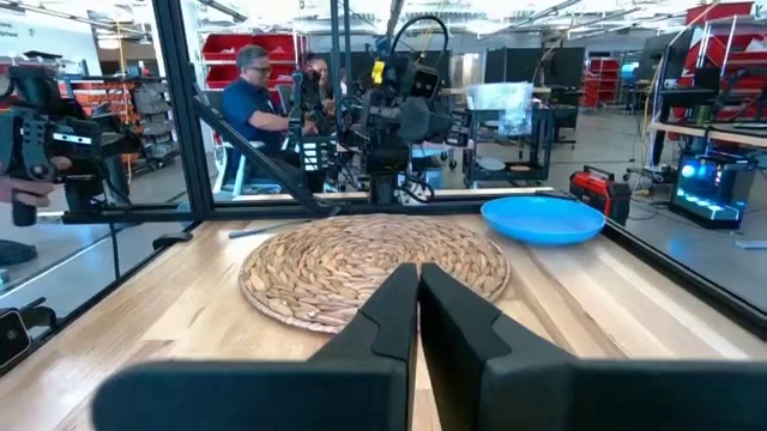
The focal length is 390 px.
The along-axis distance from the fingertips to the placemat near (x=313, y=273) works out to 0.358 m.
For alignment with the placemat, the direction of travel is left.
